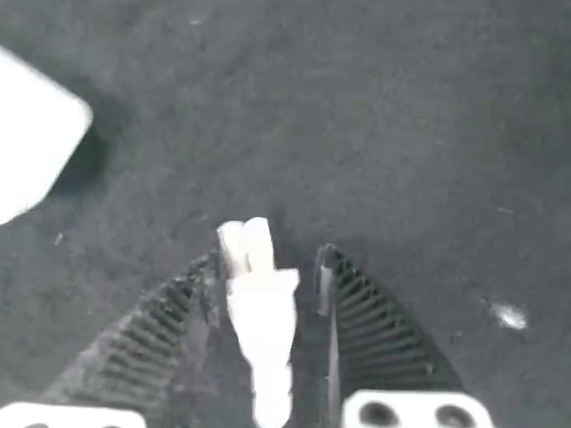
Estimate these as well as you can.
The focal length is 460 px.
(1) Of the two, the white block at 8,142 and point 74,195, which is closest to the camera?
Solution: It's the white block at 8,142.
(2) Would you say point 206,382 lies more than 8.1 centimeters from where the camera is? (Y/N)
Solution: Y
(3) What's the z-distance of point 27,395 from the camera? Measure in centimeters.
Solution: That's 13.2 centimeters.
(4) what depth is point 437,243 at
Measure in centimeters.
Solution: Point 437,243 sits about 13.1 centimeters away.
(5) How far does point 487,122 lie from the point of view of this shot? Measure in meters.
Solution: It's about 0.123 meters away.
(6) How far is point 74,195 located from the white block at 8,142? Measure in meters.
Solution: Just about 0.023 meters.
